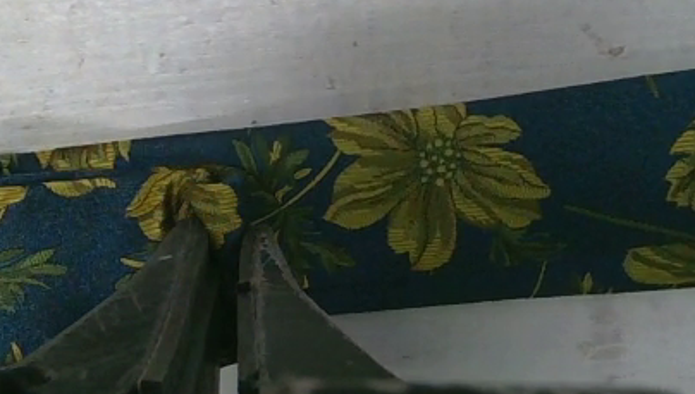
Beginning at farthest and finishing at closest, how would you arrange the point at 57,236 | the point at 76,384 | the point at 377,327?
the point at 377,327
the point at 57,236
the point at 76,384

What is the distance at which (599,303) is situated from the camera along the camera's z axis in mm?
177

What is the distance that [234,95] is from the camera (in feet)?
0.53

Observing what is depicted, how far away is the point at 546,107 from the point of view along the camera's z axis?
15.2 centimetres

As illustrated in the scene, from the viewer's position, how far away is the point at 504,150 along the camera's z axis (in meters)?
0.15

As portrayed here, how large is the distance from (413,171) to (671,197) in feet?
0.17

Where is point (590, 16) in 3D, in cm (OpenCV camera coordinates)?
(5.1, -3.8, 16.1)

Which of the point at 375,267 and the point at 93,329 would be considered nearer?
the point at 93,329

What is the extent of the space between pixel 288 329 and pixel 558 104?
0.282ft

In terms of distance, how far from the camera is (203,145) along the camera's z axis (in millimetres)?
154

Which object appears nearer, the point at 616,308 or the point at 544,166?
the point at 544,166

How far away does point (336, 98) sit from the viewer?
163 millimetres

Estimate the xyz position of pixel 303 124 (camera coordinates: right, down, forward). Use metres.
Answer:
(-0.009, -0.015, 0.154)

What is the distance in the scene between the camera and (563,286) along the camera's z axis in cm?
16.5

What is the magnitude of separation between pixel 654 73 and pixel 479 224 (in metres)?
0.05

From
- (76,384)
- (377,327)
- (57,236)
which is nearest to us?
(76,384)

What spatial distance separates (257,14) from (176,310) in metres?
0.08

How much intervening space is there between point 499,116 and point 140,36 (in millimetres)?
77

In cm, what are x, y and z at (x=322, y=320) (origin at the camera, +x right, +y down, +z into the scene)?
(-0.3, 1.5, 9.5)

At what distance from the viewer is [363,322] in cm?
17.5

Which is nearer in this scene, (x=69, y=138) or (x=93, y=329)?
(x=93, y=329)

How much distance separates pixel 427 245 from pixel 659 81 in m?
0.06

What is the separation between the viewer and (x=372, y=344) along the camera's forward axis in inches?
6.94
